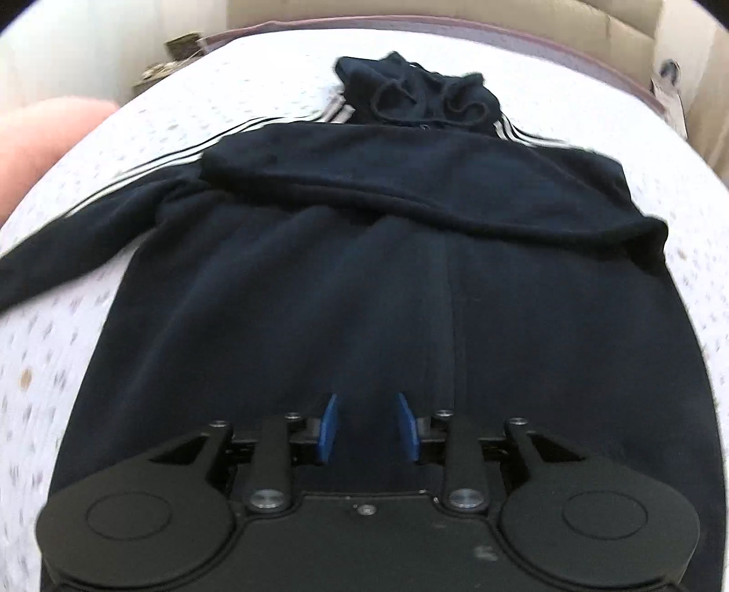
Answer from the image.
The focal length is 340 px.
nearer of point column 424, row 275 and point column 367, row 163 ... point column 424, row 275
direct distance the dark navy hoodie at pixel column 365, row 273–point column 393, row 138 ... 18.7 centimetres
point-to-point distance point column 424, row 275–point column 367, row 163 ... 14.8 centimetres
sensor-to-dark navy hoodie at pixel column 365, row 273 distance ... 24.2 centimetres
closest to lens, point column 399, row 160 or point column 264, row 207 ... point column 264, row 207
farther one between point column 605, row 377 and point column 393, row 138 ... point column 393, row 138
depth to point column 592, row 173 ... 30.5 centimetres
